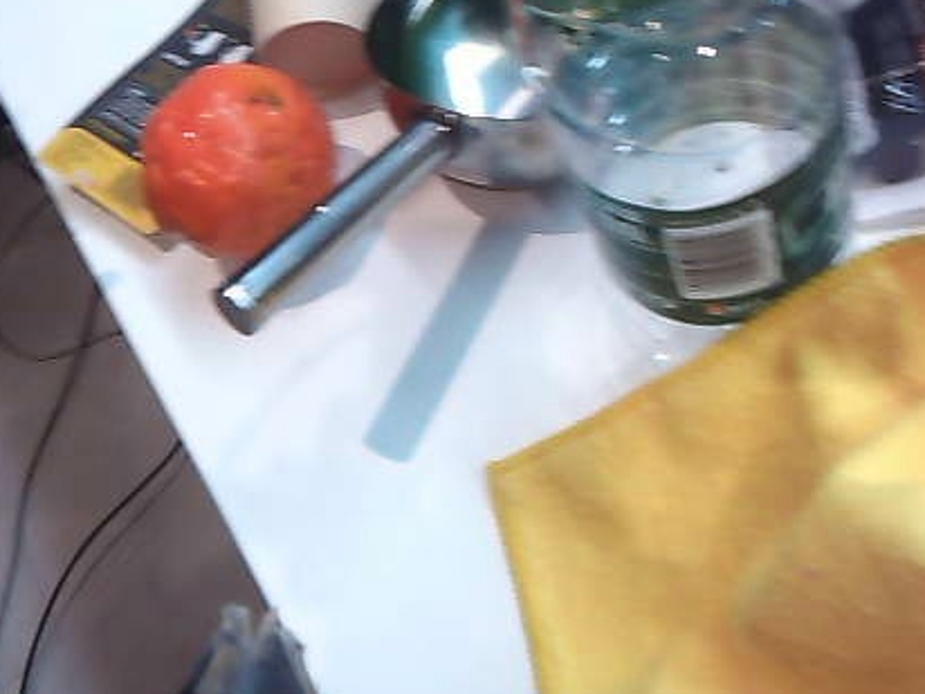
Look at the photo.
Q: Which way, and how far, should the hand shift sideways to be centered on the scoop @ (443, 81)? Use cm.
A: right: 4.3
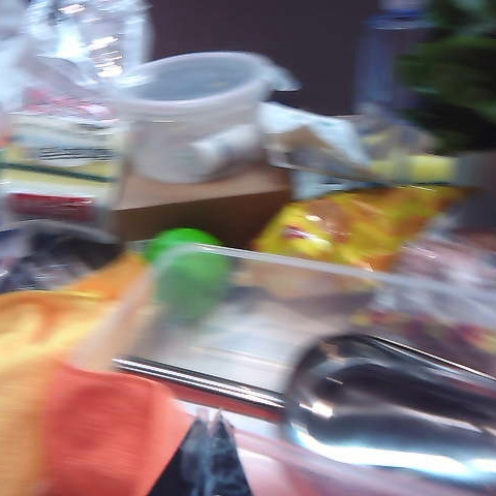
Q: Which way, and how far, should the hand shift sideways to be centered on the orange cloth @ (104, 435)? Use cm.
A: left: 6.7
